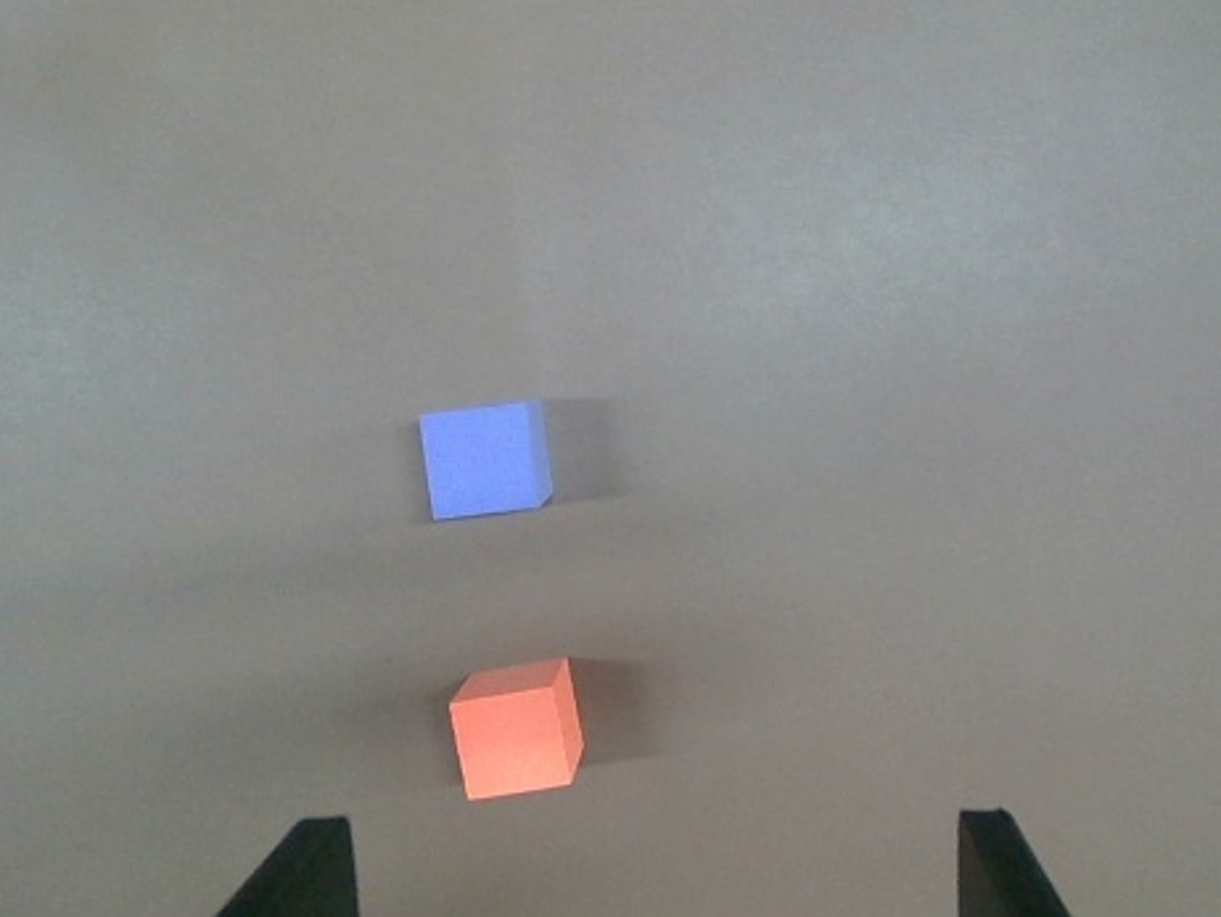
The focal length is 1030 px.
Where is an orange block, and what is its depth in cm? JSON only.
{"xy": [516, 712], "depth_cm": 59.3}
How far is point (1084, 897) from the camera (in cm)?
66.8
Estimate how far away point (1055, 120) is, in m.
0.613
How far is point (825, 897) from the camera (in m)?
0.667
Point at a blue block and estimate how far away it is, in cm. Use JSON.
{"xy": [487, 453], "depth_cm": 57.1}
